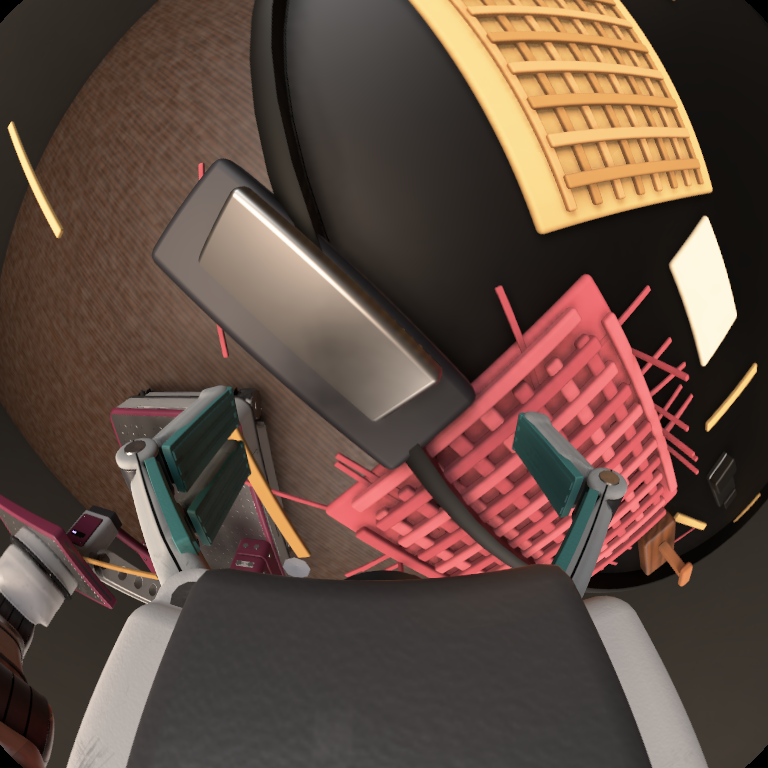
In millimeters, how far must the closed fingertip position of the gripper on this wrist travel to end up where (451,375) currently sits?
71

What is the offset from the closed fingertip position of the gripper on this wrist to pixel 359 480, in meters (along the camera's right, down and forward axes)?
(-0.016, 0.053, 0.103)

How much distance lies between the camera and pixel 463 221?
0.179 meters

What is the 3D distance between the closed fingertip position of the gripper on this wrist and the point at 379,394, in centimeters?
4.9

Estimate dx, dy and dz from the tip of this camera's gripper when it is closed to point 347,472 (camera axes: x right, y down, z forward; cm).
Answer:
(-2.5, 4.5, 10.0)

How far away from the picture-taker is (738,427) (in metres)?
0.256

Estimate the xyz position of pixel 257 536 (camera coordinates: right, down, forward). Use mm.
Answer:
(-440, 530, 958)

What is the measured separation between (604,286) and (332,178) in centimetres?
20.9

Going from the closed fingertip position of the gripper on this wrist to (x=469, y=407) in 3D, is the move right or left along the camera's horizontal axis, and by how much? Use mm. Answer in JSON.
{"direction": "right", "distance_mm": 58}

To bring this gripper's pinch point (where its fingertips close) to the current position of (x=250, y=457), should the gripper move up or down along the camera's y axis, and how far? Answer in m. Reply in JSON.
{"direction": "down", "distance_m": 0.036}

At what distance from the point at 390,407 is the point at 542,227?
15.3 centimetres

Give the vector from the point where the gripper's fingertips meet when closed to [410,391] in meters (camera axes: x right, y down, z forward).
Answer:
(0.016, -0.017, 0.040)

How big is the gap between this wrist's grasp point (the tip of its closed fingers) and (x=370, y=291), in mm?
79

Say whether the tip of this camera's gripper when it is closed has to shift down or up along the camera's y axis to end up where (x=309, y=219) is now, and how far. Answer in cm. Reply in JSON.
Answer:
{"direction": "up", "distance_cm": 10.7}

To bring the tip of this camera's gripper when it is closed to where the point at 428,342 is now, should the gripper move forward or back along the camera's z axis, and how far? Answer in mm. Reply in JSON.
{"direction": "forward", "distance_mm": 49}

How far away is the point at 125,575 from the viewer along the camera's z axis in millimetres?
441

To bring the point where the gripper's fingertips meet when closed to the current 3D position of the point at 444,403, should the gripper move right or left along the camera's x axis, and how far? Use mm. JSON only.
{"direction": "right", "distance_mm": 38}

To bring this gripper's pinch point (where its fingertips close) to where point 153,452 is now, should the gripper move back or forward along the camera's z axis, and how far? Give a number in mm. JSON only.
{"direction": "back", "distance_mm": 57}

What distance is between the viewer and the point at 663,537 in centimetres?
27.8

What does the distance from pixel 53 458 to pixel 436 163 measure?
236.3 cm
